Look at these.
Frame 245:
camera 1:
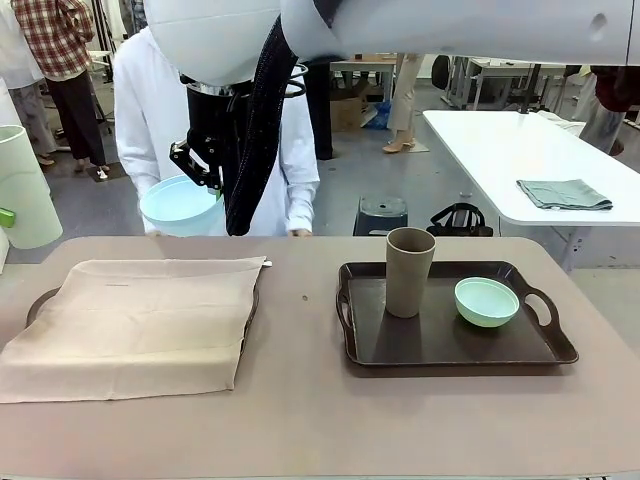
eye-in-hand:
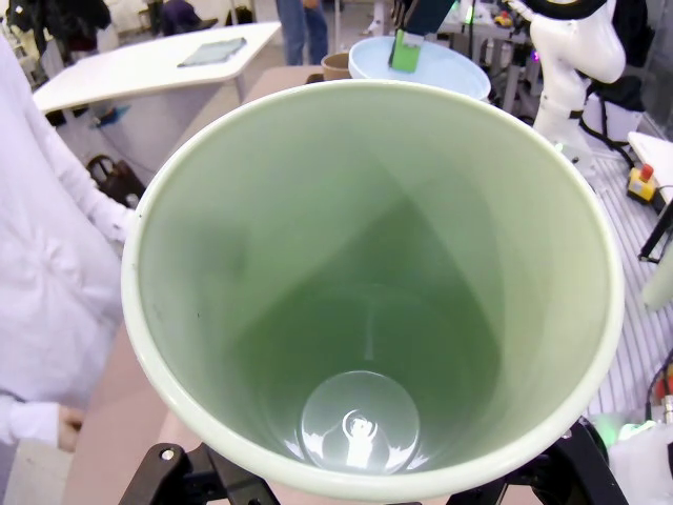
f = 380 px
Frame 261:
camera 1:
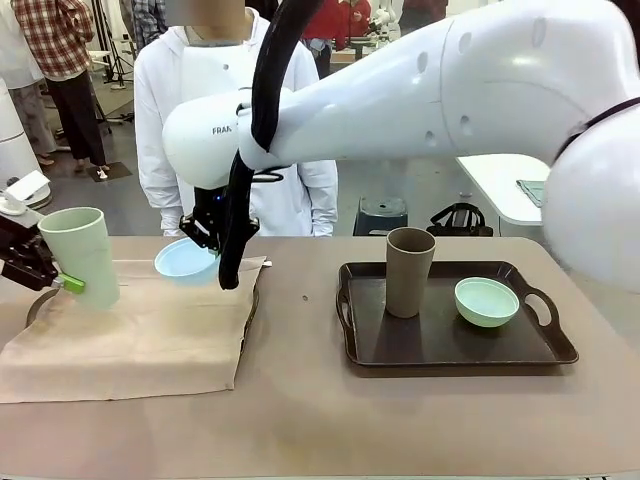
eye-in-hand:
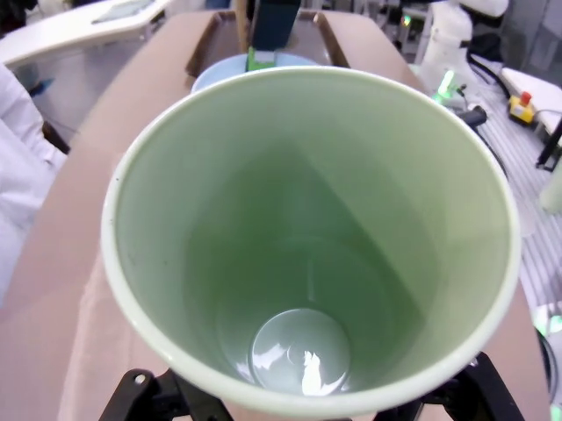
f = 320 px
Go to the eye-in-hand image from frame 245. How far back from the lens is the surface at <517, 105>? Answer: About 100.2 inches
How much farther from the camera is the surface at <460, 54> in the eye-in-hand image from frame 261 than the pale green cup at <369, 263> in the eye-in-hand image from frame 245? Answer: 21.4 inches
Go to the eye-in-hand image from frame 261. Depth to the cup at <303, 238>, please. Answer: About 6.2 inches
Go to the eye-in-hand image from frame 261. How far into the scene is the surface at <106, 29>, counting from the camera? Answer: About 32.3 inches
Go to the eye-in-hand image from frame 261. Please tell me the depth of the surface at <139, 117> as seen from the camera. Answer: About 17.8 inches
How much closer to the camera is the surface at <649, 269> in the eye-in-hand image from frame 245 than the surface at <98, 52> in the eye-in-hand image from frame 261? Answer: 79.9 inches
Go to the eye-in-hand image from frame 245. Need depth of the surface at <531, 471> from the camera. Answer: About 3.1 inches
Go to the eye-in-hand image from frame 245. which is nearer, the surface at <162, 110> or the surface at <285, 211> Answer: The surface at <285, 211>
